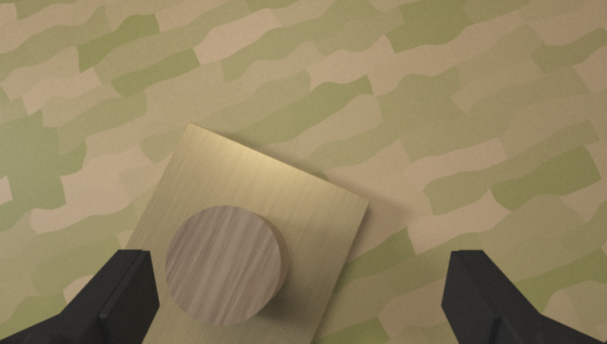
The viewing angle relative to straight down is 11 deg.
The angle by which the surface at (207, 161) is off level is 0 deg.
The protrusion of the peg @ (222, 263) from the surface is 3.4 cm.
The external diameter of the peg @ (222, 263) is 4.6 cm.
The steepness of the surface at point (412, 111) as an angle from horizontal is 0 deg.
